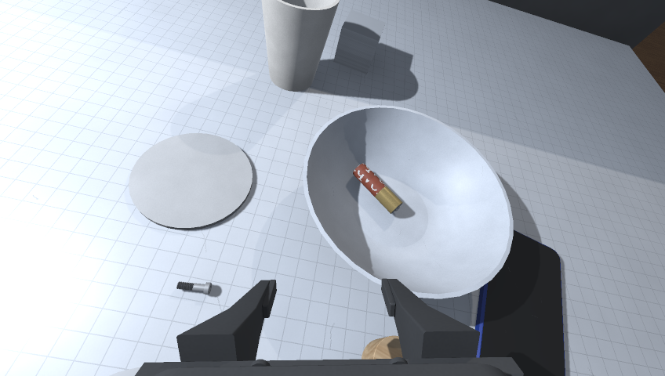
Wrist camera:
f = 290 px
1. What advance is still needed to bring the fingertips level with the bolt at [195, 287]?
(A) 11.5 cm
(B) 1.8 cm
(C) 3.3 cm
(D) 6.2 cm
D
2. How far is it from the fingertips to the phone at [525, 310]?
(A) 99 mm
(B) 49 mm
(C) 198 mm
C
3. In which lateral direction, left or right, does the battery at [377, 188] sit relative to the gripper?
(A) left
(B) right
B
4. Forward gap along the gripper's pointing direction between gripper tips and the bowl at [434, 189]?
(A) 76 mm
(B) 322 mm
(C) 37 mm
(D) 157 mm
D
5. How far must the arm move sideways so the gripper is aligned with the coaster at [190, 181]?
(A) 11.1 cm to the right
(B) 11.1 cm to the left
B
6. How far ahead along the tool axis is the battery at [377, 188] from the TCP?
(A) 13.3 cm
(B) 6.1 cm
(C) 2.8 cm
A
